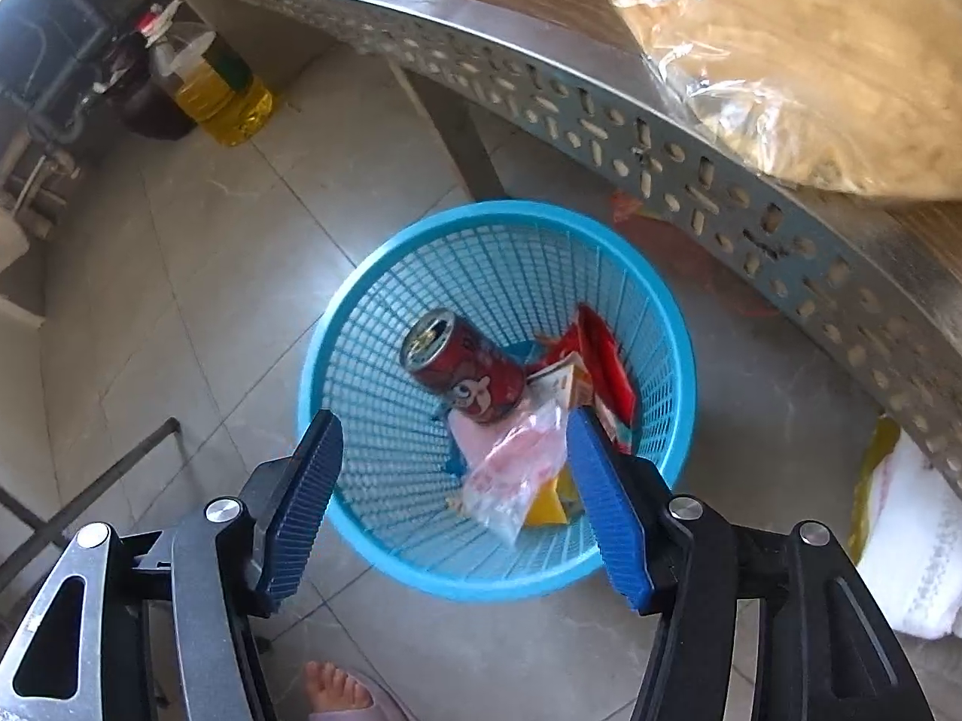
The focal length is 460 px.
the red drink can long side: 10.7 cm
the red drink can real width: 5.9 cm
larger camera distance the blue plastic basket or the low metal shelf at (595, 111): The blue plastic basket
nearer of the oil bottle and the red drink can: The red drink can
